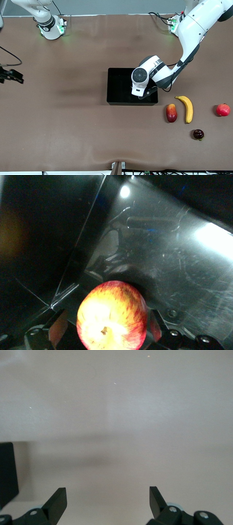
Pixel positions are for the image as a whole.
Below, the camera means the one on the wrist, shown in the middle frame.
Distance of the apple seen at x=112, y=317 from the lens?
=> 0.121 m.
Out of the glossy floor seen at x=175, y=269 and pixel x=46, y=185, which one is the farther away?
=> The glossy floor seen at x=175, y=269.
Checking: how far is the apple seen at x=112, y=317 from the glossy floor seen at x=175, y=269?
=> 0.088 m.
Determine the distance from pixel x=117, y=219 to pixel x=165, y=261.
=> 0.073 m.
